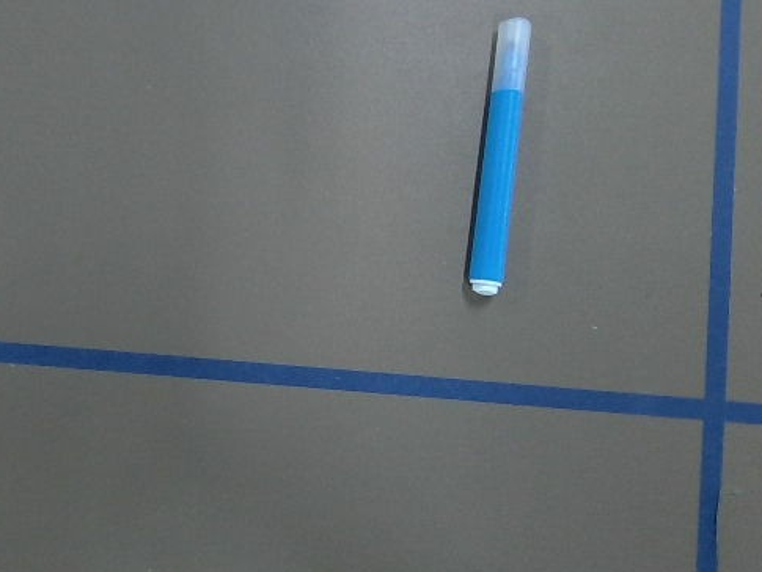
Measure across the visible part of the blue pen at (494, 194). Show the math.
Physical span ~ 13.4 cm
Opposite edges: (484, 295), (514, 18)
Span in pixels = sqrt((514 - 484)**2 + (295 - 18)**2) = 279 px
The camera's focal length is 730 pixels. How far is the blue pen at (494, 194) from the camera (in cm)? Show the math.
Distance from the camera = focal length * physical span / span in pixels = 730 * 13.4 / 279 = 35.1 cm
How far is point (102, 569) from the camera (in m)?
0.341
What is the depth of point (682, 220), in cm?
35.2
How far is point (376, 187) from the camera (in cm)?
35.5
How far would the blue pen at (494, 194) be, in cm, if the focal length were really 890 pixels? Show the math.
Distance from the camera = focal length * physical span / span in pixels = 890 * 13.4 / 279 = 42.7 cm
